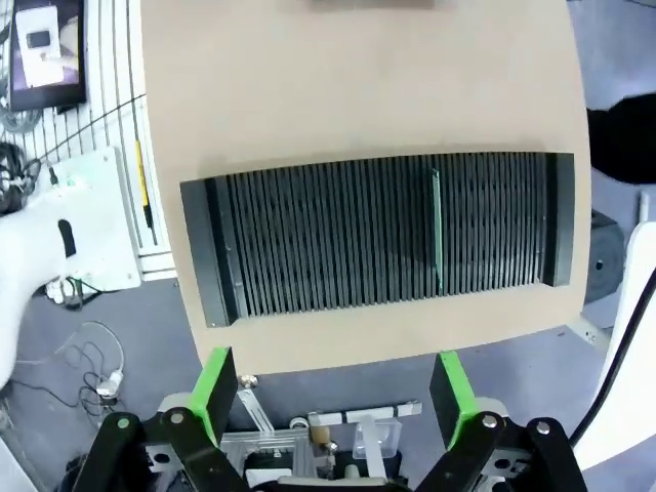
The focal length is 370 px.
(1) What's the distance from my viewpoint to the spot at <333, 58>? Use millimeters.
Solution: 391 millimeters
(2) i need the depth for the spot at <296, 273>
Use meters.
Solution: 0.44 meters
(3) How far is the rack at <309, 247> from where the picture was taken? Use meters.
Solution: 0.43 meters
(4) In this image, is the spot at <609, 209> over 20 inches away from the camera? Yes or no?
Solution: Yes
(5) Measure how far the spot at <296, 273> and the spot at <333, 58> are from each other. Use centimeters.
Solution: 26 centimeters
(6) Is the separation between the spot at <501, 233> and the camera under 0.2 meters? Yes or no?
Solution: No
